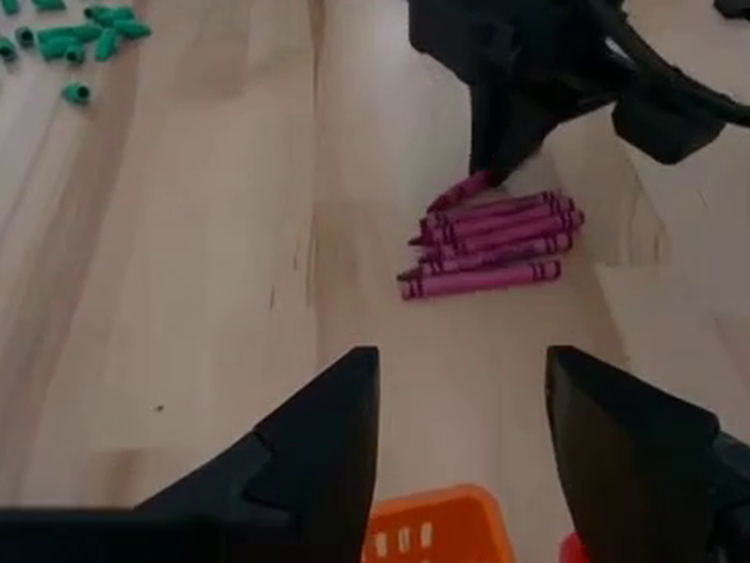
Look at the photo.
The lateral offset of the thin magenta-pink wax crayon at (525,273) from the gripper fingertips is 43 millimeters to the right.
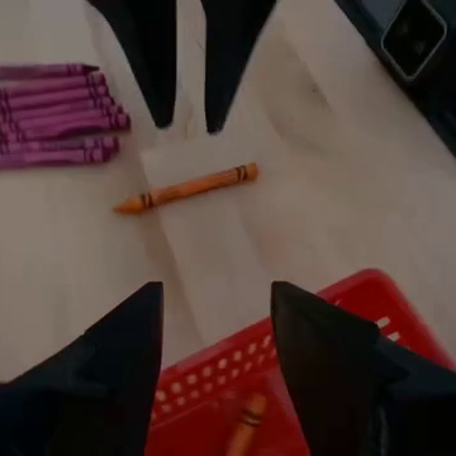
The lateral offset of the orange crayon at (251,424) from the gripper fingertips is 20 millimeters to the right.
